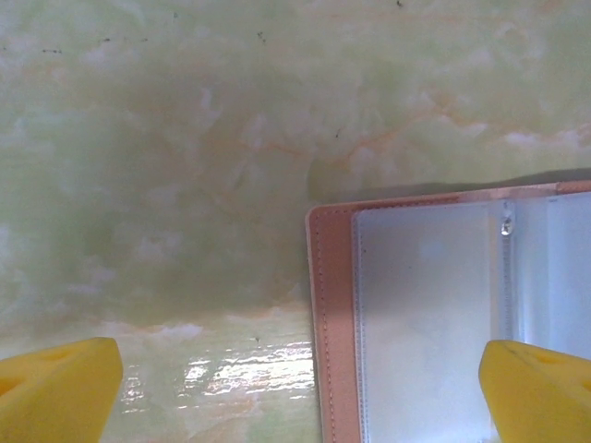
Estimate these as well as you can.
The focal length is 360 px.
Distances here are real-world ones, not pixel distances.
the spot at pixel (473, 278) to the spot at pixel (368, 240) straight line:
4.6 cm
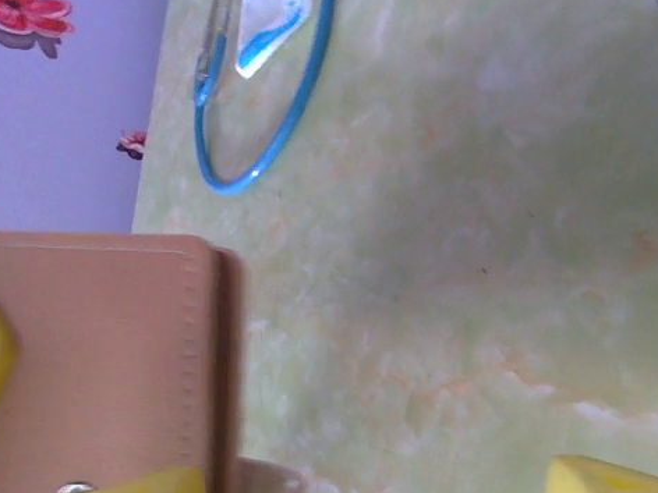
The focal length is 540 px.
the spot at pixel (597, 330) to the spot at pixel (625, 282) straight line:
2.0 cm
